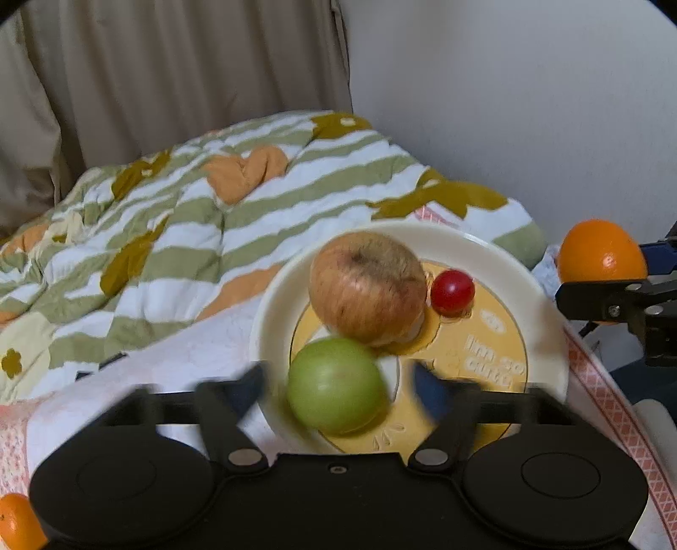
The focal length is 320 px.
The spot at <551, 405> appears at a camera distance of 7.9 cm.
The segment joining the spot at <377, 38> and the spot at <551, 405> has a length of 110.3 cm.
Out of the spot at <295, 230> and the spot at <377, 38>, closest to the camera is the spot at <295, 230>.
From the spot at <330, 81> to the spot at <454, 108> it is 62.6 cm.
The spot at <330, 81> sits 105.7 cm from the camera.
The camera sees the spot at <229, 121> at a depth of 108.0 cm.
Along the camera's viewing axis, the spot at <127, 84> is 75.5 cm out.
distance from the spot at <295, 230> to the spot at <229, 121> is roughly 85.8 cm
